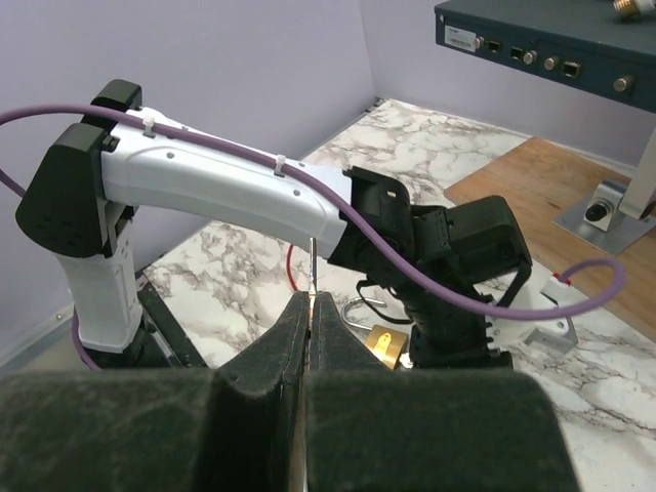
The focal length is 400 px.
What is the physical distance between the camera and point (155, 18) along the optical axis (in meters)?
0.656

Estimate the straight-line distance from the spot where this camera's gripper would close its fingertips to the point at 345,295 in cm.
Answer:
48.3

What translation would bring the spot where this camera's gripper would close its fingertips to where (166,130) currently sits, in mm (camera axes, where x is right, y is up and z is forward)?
(-110, 102, 133)

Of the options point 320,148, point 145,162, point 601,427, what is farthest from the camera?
point 320,148

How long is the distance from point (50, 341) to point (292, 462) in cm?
83.0

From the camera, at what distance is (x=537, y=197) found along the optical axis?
652 mm

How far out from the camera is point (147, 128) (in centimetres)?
27.8

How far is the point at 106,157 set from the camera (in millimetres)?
266

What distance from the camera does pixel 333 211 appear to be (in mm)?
294

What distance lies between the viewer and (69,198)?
0.280 m

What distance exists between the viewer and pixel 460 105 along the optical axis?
87.4 cm

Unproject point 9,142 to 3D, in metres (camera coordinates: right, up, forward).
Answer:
(-0.486, 0.159, 0.603)

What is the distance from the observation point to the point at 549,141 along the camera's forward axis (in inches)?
29.65

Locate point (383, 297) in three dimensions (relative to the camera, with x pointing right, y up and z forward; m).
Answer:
(0.080, -0.075, 0.608)

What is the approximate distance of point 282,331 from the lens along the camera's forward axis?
10.4 cm

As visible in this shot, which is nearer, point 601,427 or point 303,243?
point 303,243

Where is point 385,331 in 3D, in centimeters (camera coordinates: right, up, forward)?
(7.6, -11.4, 55.1)

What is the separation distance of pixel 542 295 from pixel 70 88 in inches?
28.17

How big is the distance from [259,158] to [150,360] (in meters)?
0.411

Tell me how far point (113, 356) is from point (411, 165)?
0.612 m

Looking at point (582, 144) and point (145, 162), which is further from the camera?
point (582, 144)

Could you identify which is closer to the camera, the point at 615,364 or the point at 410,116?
the point at 615,364

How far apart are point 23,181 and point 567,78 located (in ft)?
2.493

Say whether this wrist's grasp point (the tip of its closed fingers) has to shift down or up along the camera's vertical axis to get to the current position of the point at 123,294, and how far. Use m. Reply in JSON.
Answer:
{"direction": "down", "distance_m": 0.029}

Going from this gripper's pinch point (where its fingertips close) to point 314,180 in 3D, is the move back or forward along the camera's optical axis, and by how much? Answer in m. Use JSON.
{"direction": "forward", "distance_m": 0.147}

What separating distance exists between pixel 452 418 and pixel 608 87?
1.338 feet

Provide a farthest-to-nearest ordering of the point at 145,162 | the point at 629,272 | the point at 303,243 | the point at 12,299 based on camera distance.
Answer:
the point at 12,299
the point at 629,272
the point at 303,243
the point at 145,162
